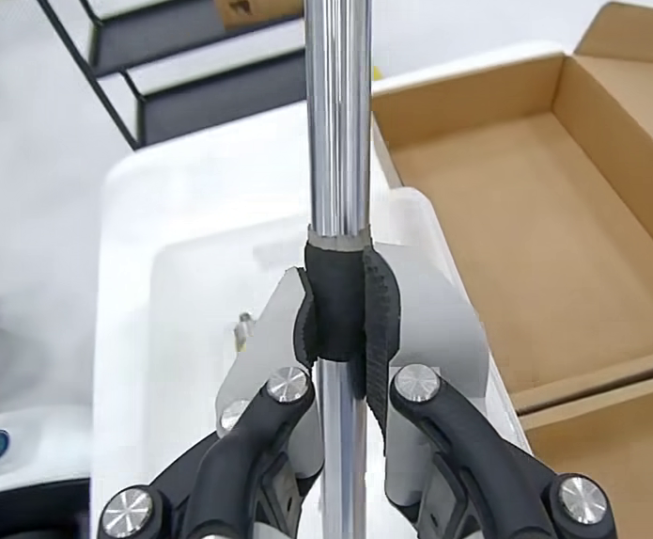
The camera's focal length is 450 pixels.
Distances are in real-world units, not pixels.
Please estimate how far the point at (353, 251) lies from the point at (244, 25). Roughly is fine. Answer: 135 centimeters
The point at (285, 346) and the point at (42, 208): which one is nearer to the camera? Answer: The point at (285, 346)
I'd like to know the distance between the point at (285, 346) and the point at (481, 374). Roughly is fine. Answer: 4 centimeters
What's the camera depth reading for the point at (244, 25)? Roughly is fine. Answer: 127 centimeters
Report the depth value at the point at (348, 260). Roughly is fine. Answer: 11 centimeters
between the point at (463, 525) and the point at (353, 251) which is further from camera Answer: The point at (353, 251)
